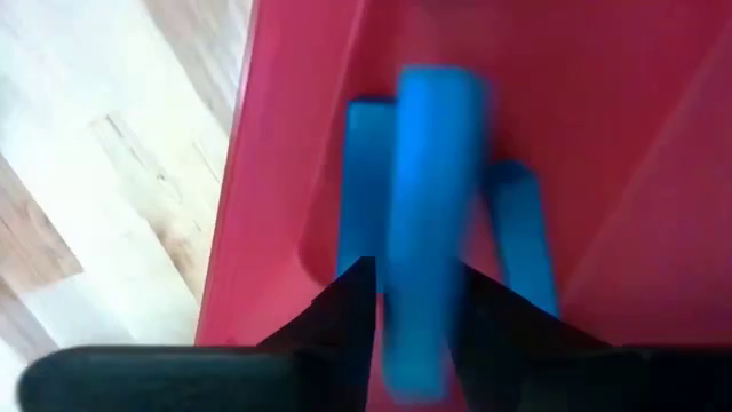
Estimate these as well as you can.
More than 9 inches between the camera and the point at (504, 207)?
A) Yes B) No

B)

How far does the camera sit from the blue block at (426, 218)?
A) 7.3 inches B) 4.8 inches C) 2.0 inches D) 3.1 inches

D)

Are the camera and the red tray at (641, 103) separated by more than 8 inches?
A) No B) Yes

A)

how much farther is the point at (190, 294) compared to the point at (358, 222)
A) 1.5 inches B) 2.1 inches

B)

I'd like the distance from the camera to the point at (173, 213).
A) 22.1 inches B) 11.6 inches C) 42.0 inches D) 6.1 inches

D)

